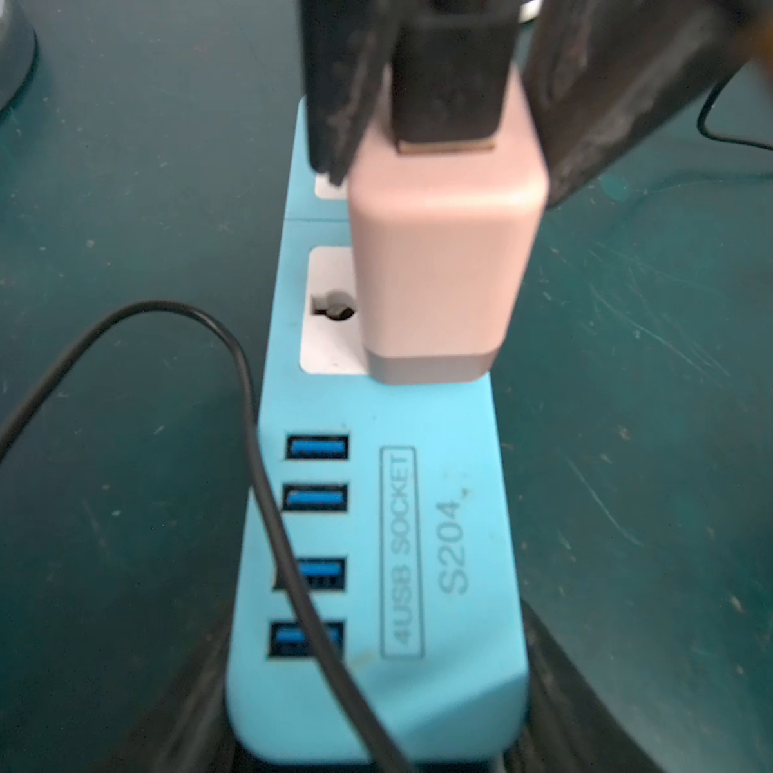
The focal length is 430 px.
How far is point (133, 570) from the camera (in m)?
0.094
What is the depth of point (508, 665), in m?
0.069
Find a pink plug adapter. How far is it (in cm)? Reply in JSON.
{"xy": [446, 207], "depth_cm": 6.0}
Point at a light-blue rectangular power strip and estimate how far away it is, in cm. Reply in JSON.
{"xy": [404, 538], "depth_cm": 7.6}
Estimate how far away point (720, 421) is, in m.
0.125
